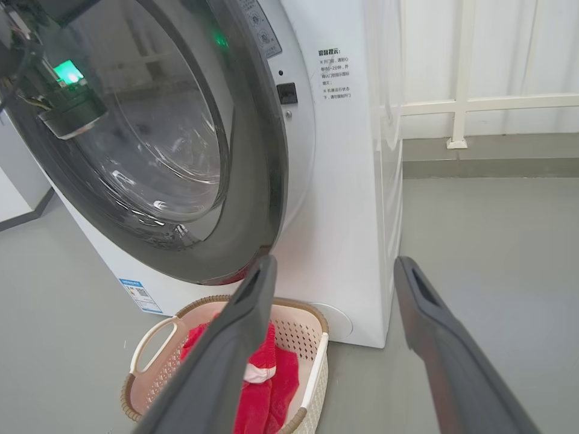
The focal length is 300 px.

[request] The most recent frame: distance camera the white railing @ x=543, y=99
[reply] 84.8 cm
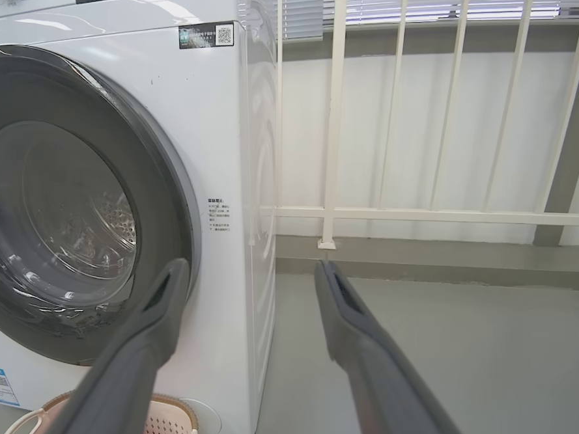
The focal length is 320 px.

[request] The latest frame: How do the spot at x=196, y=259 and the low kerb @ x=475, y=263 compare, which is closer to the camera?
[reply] the spot at x=196, y=259
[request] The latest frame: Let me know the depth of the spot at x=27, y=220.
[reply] 50.6 cm
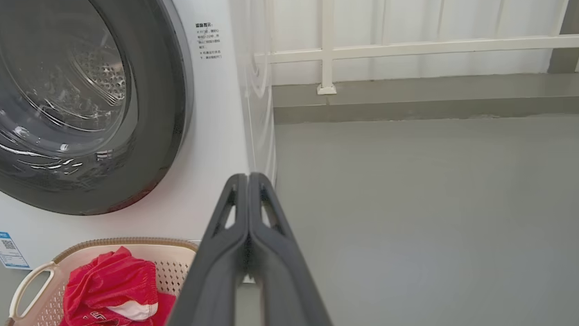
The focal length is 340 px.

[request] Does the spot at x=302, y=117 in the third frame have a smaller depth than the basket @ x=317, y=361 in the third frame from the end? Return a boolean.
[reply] false
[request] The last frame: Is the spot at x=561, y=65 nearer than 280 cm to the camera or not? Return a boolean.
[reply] true
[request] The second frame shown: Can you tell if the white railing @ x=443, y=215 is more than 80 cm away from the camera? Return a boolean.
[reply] true
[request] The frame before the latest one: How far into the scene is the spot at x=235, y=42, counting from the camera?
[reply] 35.9 cm
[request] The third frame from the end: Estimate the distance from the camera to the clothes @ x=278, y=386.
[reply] 47.5 cm
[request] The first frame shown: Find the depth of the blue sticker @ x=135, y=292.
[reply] 70.2 cm
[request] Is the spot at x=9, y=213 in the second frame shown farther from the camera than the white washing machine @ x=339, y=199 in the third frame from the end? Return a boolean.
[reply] true
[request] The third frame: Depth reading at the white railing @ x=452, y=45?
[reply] 122.1 cm
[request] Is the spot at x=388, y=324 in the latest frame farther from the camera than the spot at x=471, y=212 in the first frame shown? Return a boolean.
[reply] false
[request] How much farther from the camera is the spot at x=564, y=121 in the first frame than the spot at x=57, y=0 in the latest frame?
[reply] 51.4 cm
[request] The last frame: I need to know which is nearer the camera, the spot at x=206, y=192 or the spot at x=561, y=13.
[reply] the spot at x=206, y=192
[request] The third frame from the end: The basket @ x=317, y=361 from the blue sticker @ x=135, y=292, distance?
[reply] 49.8 cm
